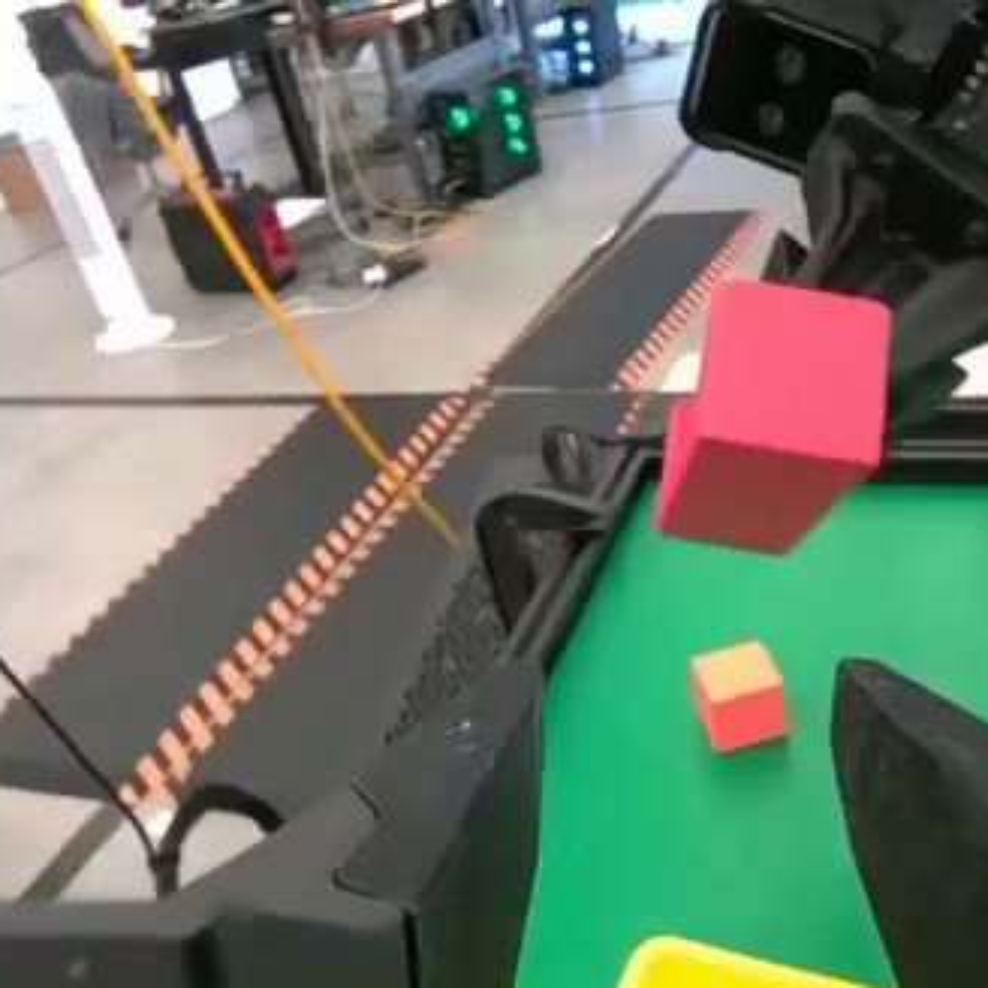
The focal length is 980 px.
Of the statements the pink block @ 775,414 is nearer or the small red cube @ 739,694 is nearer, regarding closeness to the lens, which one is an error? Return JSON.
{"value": "the small red cube is nearer"}
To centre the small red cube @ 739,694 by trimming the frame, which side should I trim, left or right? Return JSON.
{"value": "left"}
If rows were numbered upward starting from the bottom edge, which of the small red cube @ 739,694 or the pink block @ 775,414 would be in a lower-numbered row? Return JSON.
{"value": "the small red cube"}
